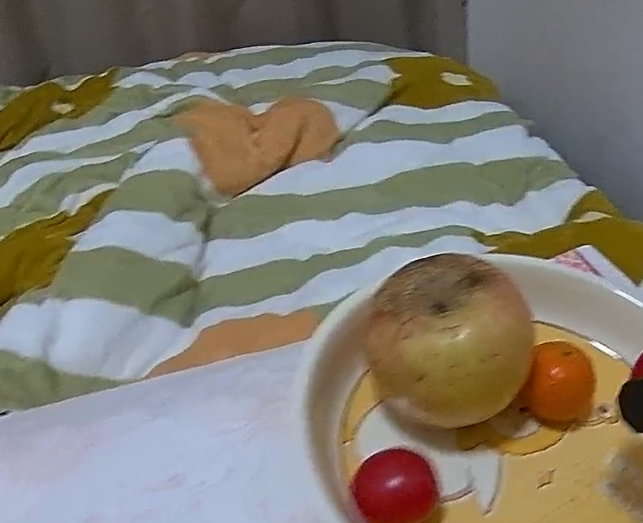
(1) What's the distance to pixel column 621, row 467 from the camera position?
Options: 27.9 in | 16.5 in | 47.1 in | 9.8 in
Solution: 9.8 in
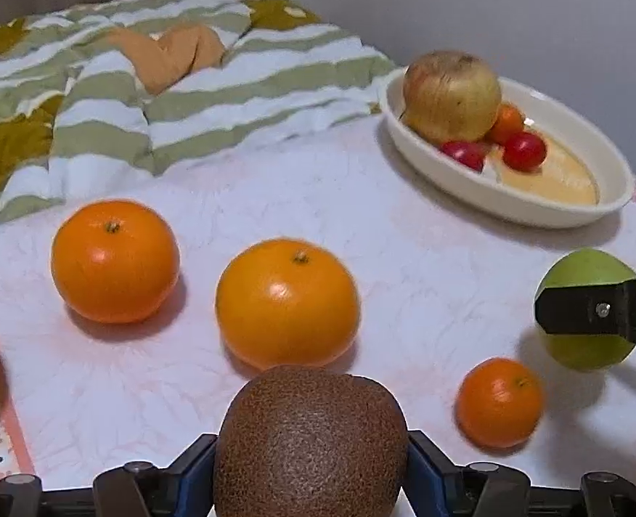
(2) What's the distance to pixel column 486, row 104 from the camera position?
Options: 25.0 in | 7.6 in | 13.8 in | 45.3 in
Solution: 13.8 in
